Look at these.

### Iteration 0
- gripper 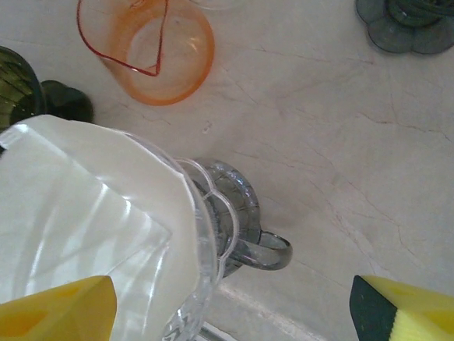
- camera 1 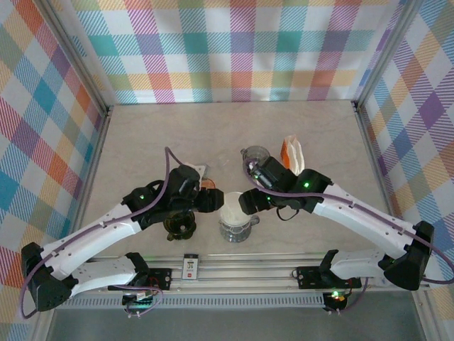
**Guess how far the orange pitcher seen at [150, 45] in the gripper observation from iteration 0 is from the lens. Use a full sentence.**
Relative to the camera, the orange pitcher seen at [150, 45] in the gripper observation from iteration 0 sits at a depth of 31.3 centimeters.


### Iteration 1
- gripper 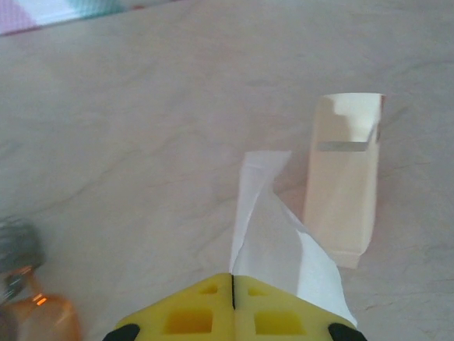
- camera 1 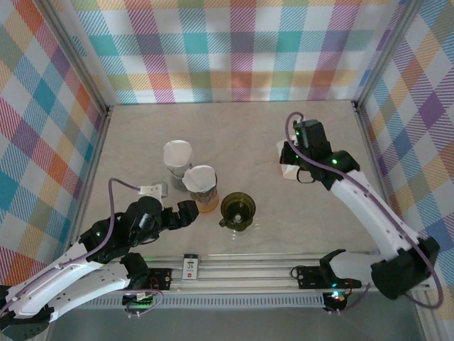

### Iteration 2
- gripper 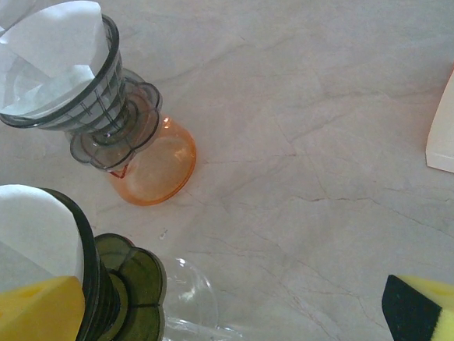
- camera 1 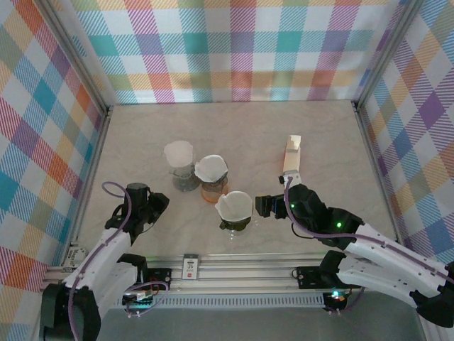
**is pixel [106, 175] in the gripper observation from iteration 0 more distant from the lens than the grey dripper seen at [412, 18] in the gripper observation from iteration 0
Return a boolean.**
false

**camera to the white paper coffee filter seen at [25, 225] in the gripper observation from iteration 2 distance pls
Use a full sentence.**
The distance from the camera to the white paper coffee filter seen at [25, 225] in the gripper observation from iteration 2 is 13.4 centimeters.

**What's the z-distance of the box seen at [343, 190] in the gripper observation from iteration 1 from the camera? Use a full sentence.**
The distance from the camera to the box seen at [343, 190] in the gripper observation from iteration 1 is 33.1 centimeters.

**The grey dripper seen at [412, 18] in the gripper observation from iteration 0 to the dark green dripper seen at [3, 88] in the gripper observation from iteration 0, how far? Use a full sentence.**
The straight-line distance between the grey dripper seen at [412, 18] in the gripper observation from iteration 0 and the dark green dripper seen at [3, 88] in the gripper observation from iteration 0 is 36.8 centimeters.

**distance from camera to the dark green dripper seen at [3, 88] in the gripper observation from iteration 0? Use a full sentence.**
The picture puts the dark green dripper seen at [3, 88] in the gripper observation from iteration 0 at a depth of 28.7 centimeters.

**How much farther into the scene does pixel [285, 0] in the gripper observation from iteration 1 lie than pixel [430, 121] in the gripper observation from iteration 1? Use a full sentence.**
From the viewpoint, pixel [285, 0] in the gripper observation from iteration 1 is farther than pixel [430, 121] in the gripper observation from iteration 1 by approximately 11.4 centimeters.

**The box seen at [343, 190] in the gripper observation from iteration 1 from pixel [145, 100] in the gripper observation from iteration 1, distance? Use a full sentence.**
The direct distance between the box seen at [343, 190] in the gripper observation from iteration 1 and pixel [145, 100] in the gripper observation from iteration 1 works out to 30.0 centimeters.

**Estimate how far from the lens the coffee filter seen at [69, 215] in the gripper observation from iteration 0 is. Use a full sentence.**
The coffee filter seen at [69, 215] in the gripper observation from iteration 0 lies at roughly 13.8 centimeters from the camera.

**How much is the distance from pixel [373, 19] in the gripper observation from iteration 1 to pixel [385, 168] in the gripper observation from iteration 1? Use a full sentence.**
The segment joining pixel [373, 19] in the gripper observation from iteration 1 and pixel [385, 168] in the gripper observation from iteration 1 has a length of 21.2 centimeters.

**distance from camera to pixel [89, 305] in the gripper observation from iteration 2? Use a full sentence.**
Along the camera's viewing axis, pixel [89, 305] in the gripper observation from iteration 2 is 12.0 centimeters out.

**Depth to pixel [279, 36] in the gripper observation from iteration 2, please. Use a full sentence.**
Relative to the camera, pixel [279, 36] in the gripper observation from iteration 2 sits at a depth of 40.2 centimeters.

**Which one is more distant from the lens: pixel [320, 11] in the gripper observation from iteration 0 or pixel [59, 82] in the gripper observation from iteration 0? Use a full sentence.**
When pixel [320, 11] in the gripper observation from iteration 0 and pixel [59, 82] in the gripper observation from iteration 0 are compared by camera distance, the farther is pixel [59, 82] in the gripper observation from iteration 0.

